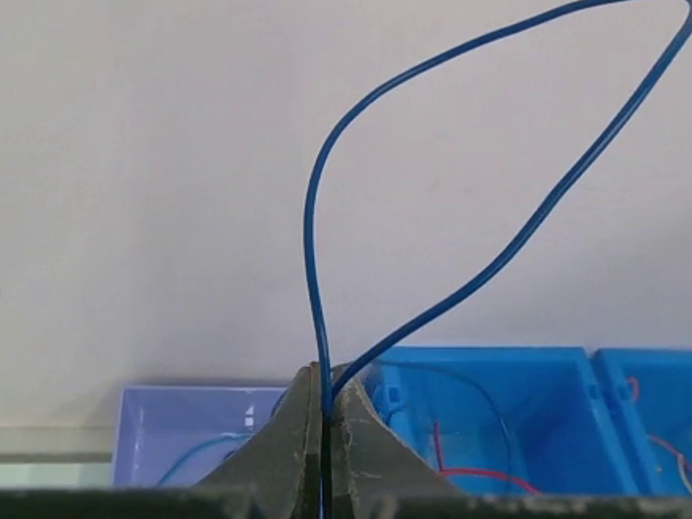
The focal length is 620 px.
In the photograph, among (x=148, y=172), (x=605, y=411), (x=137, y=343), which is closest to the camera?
(x=148, y=172)

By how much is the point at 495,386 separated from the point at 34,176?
326 mm

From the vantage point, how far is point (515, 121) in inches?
11.22

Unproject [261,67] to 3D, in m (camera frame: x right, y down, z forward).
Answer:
(-0.034, -0.076, 0.253)

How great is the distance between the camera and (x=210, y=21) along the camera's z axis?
0.24 m

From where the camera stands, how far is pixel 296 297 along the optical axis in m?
0.37

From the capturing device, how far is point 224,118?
0.27 meters

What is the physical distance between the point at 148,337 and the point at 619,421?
0.32 m

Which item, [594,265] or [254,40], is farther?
[594,265]

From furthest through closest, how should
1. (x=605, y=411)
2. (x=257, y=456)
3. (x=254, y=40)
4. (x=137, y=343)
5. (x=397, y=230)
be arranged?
(x=605, y=411)
(x=137, y=343)
(x=397, y=230)
(x=254, y=40)
(x=257, y=456)

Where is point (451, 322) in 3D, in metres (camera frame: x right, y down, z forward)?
(0.068, 0.042, 0.401)

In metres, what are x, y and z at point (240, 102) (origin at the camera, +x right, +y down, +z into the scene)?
(-0.044, -0.065, 0.263)

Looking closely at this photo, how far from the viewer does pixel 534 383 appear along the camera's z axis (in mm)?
445

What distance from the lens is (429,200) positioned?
31.7 cm

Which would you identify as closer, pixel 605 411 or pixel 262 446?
pixel 262 446

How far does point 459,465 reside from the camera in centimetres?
47.5

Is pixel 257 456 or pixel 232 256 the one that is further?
pixel 232 256

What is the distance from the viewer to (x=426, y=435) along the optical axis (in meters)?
0.48

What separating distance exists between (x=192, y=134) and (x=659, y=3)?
7.66 inches

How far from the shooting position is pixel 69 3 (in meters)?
0.23

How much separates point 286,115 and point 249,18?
0.04 m

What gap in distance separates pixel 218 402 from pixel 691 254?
0.32 meters

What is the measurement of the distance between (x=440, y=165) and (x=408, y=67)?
56 mm
